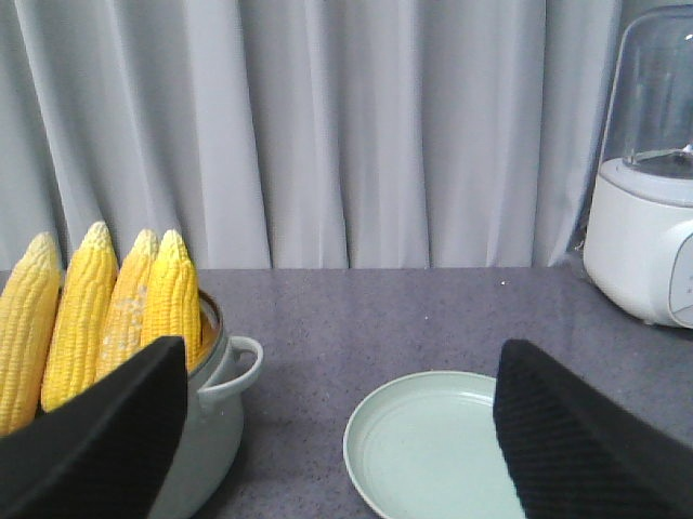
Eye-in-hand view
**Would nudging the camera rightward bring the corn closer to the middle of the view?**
no

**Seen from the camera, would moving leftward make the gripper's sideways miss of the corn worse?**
no

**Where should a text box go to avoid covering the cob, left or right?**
right

